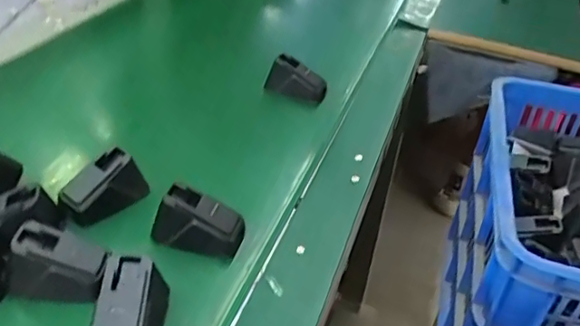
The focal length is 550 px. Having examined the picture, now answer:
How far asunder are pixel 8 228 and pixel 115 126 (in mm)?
824

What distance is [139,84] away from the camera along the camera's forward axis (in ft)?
3.738

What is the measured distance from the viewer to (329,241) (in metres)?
0.522

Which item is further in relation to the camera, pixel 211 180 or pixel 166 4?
pixel 211 180

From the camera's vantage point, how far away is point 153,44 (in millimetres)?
1083

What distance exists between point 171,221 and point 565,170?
529mm

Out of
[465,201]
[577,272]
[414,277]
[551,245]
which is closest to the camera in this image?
[577,272]

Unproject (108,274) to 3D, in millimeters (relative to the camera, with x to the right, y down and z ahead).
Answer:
(-118, 73, 358)

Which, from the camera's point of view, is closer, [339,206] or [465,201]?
[339,206]

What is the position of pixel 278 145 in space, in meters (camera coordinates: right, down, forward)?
(-0.027, -0.043, 1.331)

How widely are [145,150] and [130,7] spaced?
1.173 ft

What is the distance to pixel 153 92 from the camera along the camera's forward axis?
1162mm

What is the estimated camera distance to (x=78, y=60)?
3.535 ft

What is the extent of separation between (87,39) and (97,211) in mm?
692

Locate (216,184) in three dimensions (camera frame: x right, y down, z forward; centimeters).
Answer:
(-17.3, 5.0, 128.6)

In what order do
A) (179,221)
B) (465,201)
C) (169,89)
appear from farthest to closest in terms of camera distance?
(169,89), (465,201), (179,221)

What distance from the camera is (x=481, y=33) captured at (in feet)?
4.056

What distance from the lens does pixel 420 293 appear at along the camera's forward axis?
1.446 m

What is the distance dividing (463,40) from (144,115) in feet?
2.249

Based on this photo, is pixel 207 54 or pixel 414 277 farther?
pixel 414 277

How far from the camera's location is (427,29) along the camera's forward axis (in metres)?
0.874

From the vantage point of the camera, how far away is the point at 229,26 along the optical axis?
1208 millimetres

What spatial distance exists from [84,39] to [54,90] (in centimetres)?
13.5
